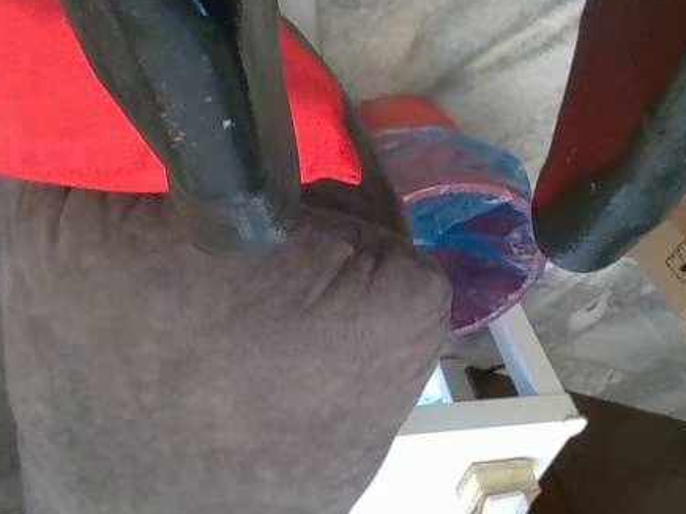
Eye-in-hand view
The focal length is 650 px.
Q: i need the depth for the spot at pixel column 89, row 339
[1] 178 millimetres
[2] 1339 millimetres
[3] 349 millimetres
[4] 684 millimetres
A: [3]
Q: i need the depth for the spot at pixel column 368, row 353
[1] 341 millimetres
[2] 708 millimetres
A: [1]
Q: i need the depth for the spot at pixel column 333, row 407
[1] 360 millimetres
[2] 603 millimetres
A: [1]
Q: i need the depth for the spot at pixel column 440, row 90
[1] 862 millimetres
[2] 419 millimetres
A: [1]
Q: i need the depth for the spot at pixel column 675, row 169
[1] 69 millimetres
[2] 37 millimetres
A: [1]
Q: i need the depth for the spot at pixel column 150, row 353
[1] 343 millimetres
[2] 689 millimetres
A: [1]
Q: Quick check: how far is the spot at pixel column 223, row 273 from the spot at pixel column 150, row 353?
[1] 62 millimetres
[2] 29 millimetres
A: [1]
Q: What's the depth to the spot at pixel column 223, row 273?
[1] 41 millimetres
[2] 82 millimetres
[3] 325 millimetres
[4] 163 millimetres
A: [3]
